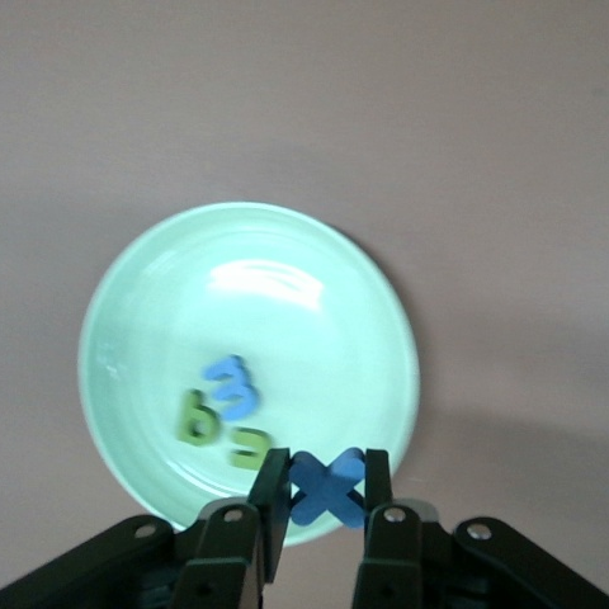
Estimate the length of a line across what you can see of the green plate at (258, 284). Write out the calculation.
Real size ≈ 19.8 cm
Opposite edges: (82, 398), (401, 307)
Apparent size = √((401 - 82)² + (398 - 307)²) = 332 px
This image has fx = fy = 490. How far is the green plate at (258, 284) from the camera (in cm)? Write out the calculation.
Distance = focal length × real size / apparent size = 490 × 19.8 / 332 = 29.2 cm
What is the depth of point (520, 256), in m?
0.279
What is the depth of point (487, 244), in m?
0.281
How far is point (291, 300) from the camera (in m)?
0.295
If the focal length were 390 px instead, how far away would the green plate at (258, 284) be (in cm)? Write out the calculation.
Distance = focal length × real size / apparent size = 390 × 19.8 / 332 = 23.3 cm
